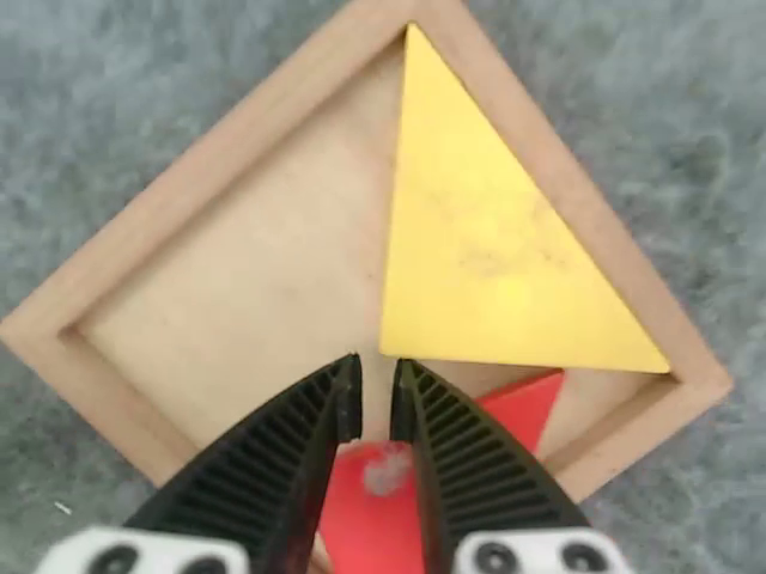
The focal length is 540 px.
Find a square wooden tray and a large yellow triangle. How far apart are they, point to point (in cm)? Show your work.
Square wooden tray: at (180, 191), depth ≈ 11.5 cm
Large yellow triangle: at (478, 264), depth ≈ 12.0 cm
Difference in the image plane ≈ 6.6 cm
Depth difference = 12.0 - 11.5 = 0.5 cm
Total distance = sqrt(difference in the image plane^2 + depth difference^2) = sqrt(6.6^2 + 0.5^2) = 6.6 cm
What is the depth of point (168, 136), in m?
0.120
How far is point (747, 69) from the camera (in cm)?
12.1
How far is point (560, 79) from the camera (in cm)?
12.0
